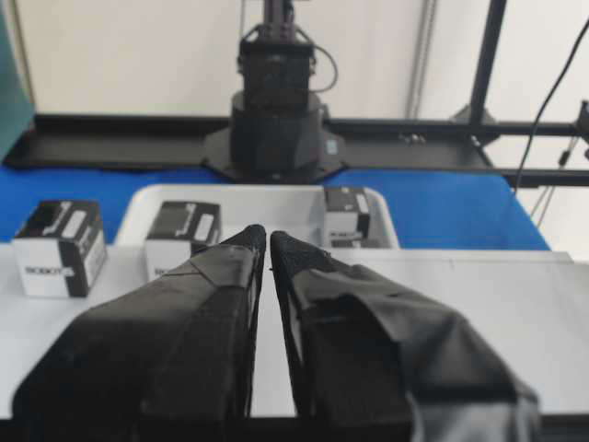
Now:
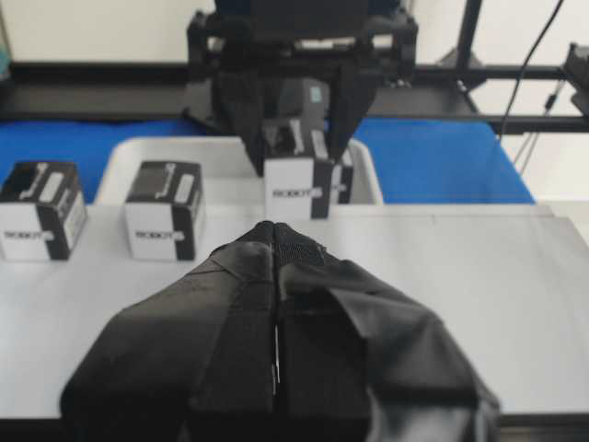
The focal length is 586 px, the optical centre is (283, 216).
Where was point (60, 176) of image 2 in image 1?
[82, 214]
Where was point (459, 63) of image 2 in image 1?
[473, 119]
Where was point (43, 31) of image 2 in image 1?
[68, 89]
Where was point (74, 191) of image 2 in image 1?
[95, 228]
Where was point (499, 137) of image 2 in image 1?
[514, 190]
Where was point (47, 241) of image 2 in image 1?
[67, 278]
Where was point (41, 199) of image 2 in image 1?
[64, 235]
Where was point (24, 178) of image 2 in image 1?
[47, 215]
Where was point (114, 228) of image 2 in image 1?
[133, 268]
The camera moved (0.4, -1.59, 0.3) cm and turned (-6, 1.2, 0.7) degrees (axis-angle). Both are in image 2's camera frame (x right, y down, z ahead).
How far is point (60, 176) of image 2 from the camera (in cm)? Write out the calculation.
Match in image 1: (82, 214)
Lens distortion: small
Corrected for the turn = (82, 214) rotated by (6, -1.2, -0.7) degrees = (67, 155)
Shift in y = 155 − 176 = -21 px
Pixels from centre = 155 − 216 = -61 px
Depth = (focal length × move down − pixels from centre × move ahead) ÷ shift = (586 × (-1.59) − (-61) × 0.3) ÷ (-21) = (-931.74 − (-18.3)) ÷ (-21) = -913.44 ÷ (-21) = 43.5 cm
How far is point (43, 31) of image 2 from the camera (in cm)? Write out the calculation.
Match in image 1: (68, 89)
Lens distortion: small
Corrected for the turn = (68, 89) rotated by (6, -1.2, -0.7) degrees = (46, 25)
Shift in y = 25 − 31 = -6 px, too small to triangulate
Depth by eye ≈ 149.1 cm
